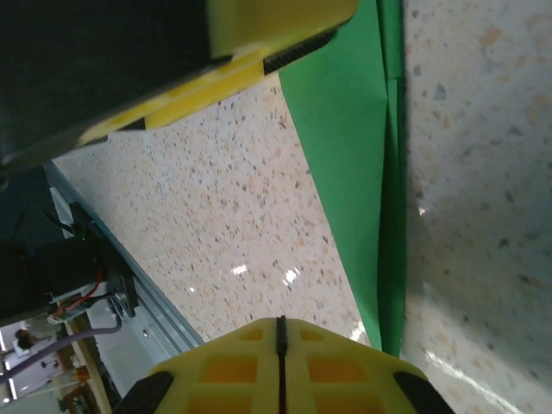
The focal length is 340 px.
Input: Along the approach axis only, how far from the fingertips to the paper plane located at 354,155? Answer in millimeters. Answer in JSON.
Output: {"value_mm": 28}
Input: image from the wrist: is it up or down to get on the paper plane located at 354,155
Answer in JSON.
Output: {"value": "up"}
Input: Tell me whether the paper plane located at 354,155 is left or right of the end effector. Answer in JSON.
Output: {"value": "right"}
Input: please estimate depth for the rail located at 156,304
Answer in millimeters. Answer in JSON.
Output: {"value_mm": 319}
Input: lateral offset of the rail located at 156,304 from the gripper fingers? Answer in millimeters. Answer in JSON. Use signs: + is left.
Output: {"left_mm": 117}
